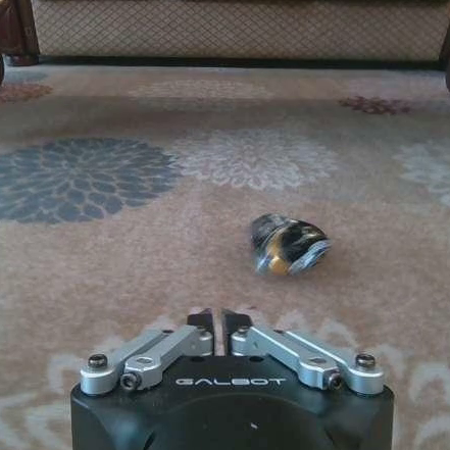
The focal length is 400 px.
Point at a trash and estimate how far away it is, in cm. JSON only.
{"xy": [289, 245], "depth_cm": 44.2}
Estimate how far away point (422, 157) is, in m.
0.79
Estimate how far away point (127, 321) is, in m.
0.40
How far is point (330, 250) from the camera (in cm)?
50.6
